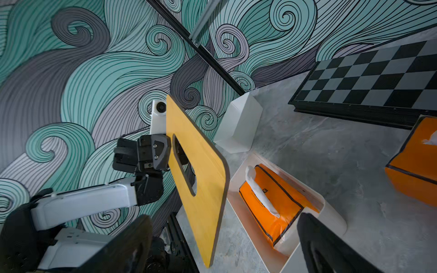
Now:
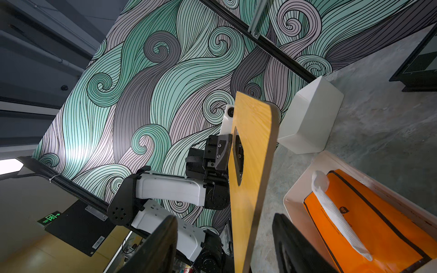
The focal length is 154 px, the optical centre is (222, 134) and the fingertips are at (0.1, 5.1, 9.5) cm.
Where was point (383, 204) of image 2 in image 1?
[284, 183]
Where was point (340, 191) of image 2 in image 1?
[262, 178]
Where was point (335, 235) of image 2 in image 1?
[260, 208]
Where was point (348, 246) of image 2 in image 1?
[267, 213]
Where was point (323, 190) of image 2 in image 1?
[253, 179]
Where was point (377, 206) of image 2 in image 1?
[282, 185]
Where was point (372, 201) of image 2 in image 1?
[279, 182]
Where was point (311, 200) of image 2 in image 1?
[244, 188]
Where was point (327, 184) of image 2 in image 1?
[255, 174]
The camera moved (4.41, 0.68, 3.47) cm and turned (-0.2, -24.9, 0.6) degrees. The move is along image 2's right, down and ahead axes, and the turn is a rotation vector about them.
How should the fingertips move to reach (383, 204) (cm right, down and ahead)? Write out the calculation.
Match in image 1: (284, 183)
Lens distortion: small
With the camera's turn undone = (284, 183) rotated by (0.2, 24.9, -0.6) degrees = (387, 198)
Disparity in y = 198 - 204 = -6 px, too small to triangulate
Estimated depth ≈ 18.6 cm
Right of the camera ≈ 19.5 cm
Down from the camera ≈ 7.9 cm
Offset = (right, down, depth) - fingertips = (19.5, 7.9, 18.6) - (0.1, 5.1, 9.5) = (19.4, 2.8, 9.1) cm
Between the fingers? no
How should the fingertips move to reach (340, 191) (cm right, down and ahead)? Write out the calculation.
Match in image 1: (262, 178)
Lens distortion: small, but non-square pixels can throw off triangulation
Estimated depth ≈ 23.1 cm
Right of the camera ≈ 17.8 cm
Down from the camera ≈ 8.0 cm
Offset = (right, down, depth) - fingertips = (17.8, 8.0, 23.1) - (0.1, 5.1, 9.5) = (17.7, 2.9, 13.6) cm
Between the fingers? no
